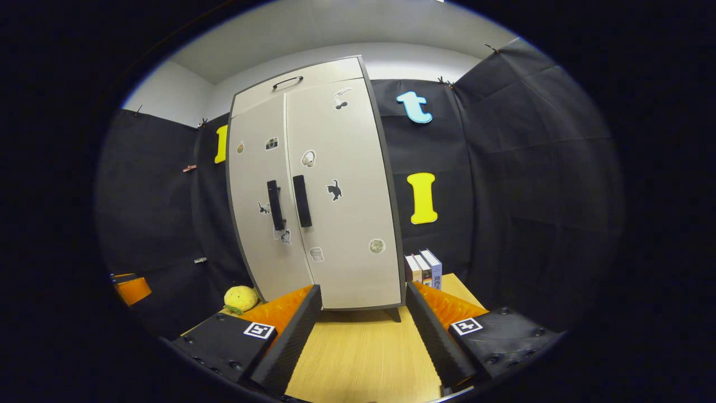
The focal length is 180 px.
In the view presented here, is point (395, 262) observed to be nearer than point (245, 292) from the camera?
Yes

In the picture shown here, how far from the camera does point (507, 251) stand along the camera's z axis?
684 mm

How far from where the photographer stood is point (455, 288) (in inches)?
25.02

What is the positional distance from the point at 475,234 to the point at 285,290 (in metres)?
1.06

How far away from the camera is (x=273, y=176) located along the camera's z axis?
457 mm

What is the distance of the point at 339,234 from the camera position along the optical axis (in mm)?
455

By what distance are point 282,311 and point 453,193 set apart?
1.04 metres

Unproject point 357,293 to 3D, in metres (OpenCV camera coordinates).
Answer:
(-0.005, 0.289, 0.469)

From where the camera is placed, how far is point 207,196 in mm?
860

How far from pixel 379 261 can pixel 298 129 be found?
470mm

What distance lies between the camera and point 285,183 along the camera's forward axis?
1.493 feet

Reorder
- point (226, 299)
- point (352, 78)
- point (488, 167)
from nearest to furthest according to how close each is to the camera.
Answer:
point (352, 78)
point (226, 299)
point (488, 167)

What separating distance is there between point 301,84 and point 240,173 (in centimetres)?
38.2

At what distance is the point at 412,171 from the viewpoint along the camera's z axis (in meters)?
0.91

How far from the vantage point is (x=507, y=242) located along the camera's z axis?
0.69m

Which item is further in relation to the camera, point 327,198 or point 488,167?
point 488,167

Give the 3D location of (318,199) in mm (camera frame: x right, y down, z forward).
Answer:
(-105, -19, 451)

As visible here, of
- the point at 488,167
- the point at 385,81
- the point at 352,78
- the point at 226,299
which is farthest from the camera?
the point at 385,81

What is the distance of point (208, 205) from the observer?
859 millimetres

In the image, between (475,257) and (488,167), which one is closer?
(488,167)

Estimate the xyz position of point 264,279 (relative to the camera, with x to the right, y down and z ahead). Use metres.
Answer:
(-0.323, 0.282, 0.502)

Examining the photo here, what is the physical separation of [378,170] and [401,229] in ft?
1.87

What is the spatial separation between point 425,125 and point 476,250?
0.92 metres
